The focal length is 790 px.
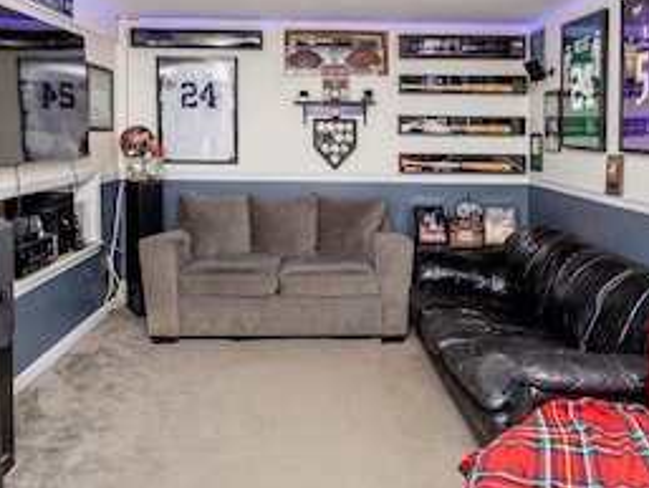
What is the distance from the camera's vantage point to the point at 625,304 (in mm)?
3291

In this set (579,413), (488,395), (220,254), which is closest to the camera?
(579,413)

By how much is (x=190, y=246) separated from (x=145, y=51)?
1685mm

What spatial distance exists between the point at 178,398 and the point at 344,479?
4.08 feet

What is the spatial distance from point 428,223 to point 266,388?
7.98ft

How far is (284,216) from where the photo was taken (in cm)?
577

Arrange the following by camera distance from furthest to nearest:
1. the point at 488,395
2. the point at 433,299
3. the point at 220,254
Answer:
1. the point at 220,254
2. the point at 433,299
3. the point at 488,395

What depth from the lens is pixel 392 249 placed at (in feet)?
16.6

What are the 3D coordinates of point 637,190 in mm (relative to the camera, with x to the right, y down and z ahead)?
(1617, -275, 4049)

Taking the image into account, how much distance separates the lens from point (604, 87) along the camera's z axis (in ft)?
14.7

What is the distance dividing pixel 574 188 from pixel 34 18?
338 cm

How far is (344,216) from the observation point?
574cm

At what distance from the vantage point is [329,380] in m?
4.32

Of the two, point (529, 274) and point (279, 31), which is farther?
point (279, 31)

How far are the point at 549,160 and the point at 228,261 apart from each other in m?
2.39

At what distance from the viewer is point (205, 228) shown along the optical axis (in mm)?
5702

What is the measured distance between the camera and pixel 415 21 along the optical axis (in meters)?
6.02

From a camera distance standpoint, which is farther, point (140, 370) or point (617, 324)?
point (140, 370)

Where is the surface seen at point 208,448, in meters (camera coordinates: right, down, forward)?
(-0.49, 0.86, 3.40)

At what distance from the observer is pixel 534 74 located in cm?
574

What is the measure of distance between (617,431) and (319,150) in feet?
13.8

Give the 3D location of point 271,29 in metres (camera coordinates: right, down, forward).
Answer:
(-0.41, -1.66, 6.10)

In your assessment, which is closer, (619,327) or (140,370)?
(619,327)
